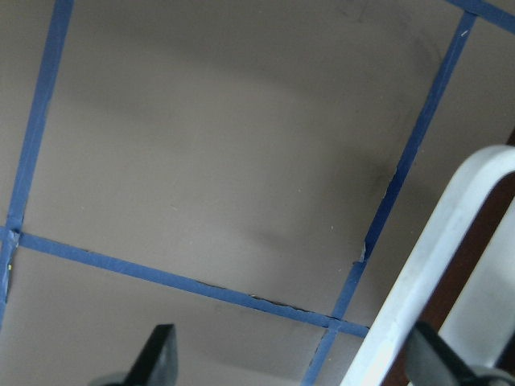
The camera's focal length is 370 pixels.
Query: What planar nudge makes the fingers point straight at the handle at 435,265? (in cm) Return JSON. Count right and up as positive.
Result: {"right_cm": 5.9, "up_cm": 3.1}
